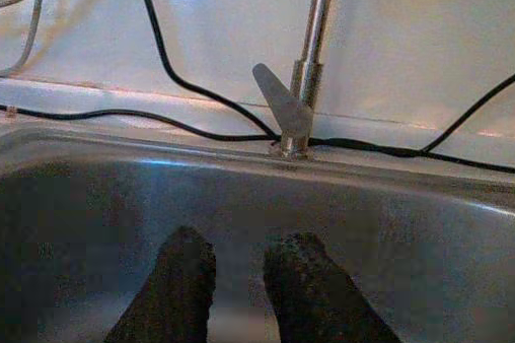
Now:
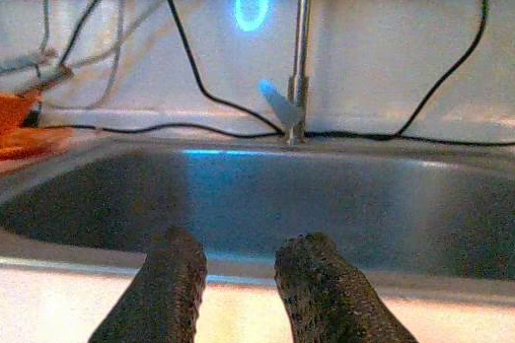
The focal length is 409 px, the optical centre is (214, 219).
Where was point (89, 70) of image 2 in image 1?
[3, 19]
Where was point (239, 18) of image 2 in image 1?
out of view
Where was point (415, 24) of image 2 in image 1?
[472, 2]
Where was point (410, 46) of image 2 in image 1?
[460, 32]
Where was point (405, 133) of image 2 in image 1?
[435, 149]
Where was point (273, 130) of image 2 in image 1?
[262, 132]
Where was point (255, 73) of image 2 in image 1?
[245, 49]
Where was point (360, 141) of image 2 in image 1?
[377, 158]
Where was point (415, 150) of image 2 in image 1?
[457, 182]
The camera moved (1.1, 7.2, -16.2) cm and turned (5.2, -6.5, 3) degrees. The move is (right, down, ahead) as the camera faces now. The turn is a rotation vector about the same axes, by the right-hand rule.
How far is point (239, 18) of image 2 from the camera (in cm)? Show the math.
Same point in image 1: out of view, so can't triangulate
Depth: about 55.8 cm
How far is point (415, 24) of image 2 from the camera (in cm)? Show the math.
Same point in image 1: (472, 2)
Lens distortion: small
Without the rotation = (472, 2) rotated by (-5.2, 6.5, -3) degrees = (516, 18)
Disparity in x = 516 - 415 = 101 px
Pixels from centre = 516 - 214 = 302 px
Depth = (focal length * move right - pixels from centre * move ahead) / disparity = (409 * 1.1 - 302 * (-16.2)) / 101 = (449.9 - (-4892.4)) / 101 = 5342.3 / 101 = 52.9 cm
